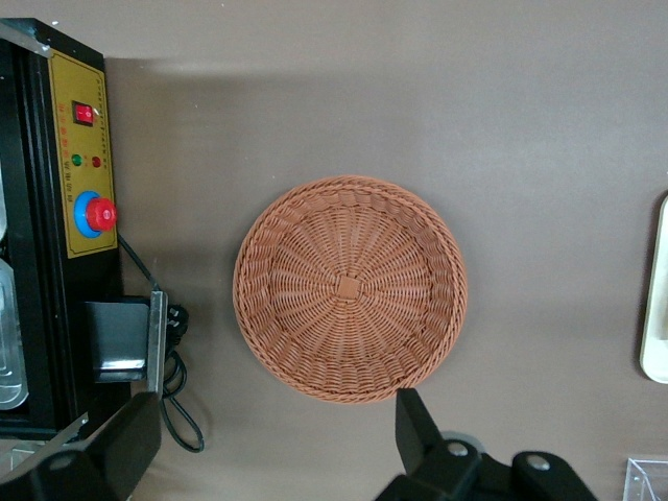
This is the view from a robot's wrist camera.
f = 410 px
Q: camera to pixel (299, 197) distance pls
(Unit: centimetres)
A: Pixel (299, 197) sits about 50 cm away.
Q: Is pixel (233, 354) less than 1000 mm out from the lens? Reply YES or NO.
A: YES
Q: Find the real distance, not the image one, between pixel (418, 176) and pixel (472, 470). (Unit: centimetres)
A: It's about 47 cm.
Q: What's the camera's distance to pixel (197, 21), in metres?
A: Maybe 0.52 m.
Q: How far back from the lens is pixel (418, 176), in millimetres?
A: The depth is 533 mm.
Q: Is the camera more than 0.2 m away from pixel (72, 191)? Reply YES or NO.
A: YES
